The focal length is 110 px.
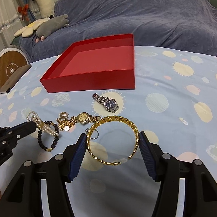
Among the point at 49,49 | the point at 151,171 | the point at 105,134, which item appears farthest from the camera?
the point at 49,49

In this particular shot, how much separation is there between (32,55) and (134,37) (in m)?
1.080

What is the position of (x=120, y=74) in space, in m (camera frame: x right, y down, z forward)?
(0.022, -0.065, 0.209)

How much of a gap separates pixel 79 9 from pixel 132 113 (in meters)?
1.517

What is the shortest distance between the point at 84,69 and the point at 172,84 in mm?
247

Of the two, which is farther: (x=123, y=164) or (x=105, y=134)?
(x=105, y=134)

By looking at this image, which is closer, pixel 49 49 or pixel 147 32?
pixel 147 32

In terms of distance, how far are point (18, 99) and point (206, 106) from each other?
55.2 centimetres

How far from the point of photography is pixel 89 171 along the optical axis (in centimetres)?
15.2

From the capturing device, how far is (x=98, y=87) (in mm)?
248

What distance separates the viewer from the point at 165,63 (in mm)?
275

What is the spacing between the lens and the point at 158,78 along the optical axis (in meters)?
0.241

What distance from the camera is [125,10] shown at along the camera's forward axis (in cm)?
78.9

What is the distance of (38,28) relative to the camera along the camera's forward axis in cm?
84.7

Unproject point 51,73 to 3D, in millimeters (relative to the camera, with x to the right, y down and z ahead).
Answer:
(-171, -102, 299)

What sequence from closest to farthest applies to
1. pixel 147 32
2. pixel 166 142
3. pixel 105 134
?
pixel 166 142
pixel 105 134
pixel 147 32

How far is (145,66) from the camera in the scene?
0.279m

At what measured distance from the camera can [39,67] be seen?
1.441ft

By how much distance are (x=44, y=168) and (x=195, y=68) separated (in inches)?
15.02

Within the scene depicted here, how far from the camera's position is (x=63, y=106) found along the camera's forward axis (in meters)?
0.244

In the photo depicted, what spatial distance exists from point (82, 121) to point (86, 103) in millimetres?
50

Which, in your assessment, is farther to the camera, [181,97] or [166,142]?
[181,97]

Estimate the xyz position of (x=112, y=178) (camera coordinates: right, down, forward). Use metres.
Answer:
(0.005, 0.099, 0.139)
